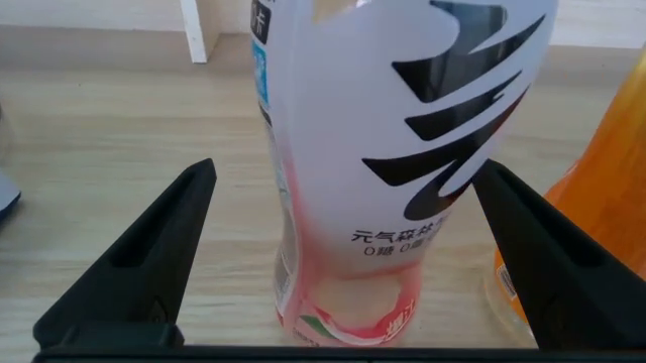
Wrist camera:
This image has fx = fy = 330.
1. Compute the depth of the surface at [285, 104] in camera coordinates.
About 65 millimeters.
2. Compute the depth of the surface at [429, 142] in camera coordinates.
About 66 millimeters.
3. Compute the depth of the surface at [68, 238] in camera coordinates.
About 213 millimeters.
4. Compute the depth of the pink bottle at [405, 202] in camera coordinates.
About 77 millimeters.
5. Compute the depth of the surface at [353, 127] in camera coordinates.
About 64 millimeters.
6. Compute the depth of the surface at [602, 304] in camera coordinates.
About 67 millimeters.
